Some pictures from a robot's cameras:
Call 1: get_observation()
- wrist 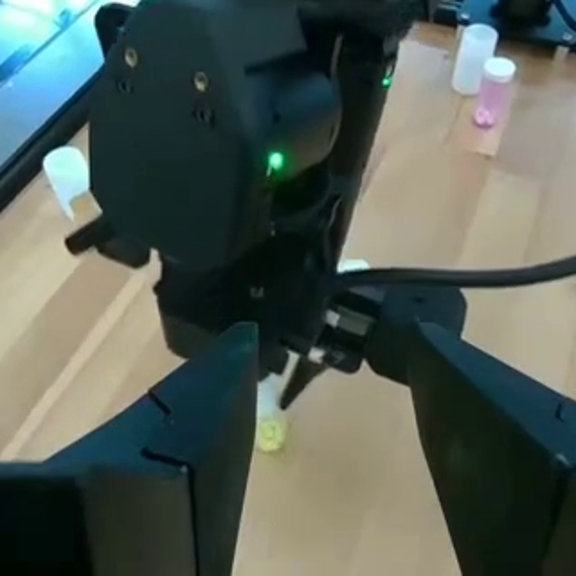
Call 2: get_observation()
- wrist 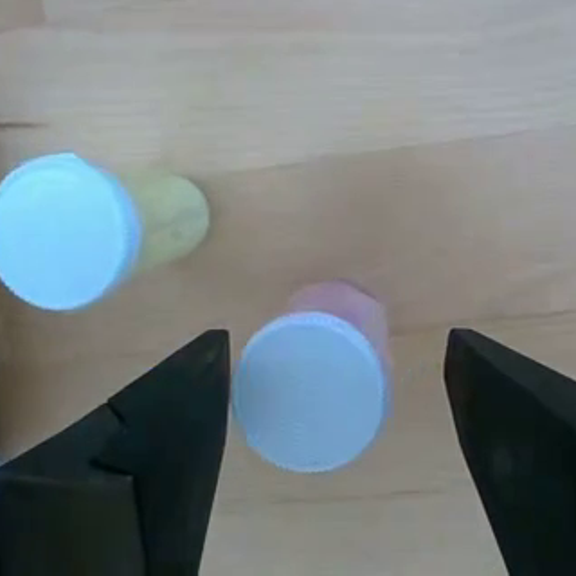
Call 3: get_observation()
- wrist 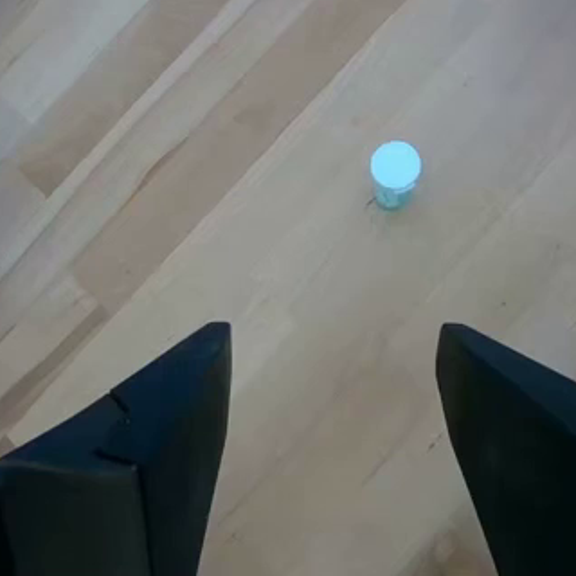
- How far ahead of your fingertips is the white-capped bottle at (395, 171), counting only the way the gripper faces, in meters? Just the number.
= 0.213
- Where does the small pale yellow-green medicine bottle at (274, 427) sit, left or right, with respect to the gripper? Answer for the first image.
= left
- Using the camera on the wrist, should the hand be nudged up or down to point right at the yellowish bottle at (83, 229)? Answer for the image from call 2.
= up
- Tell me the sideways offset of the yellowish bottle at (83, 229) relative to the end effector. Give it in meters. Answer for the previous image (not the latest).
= 0.045 to the left
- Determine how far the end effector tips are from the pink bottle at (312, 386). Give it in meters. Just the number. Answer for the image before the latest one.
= 0.012
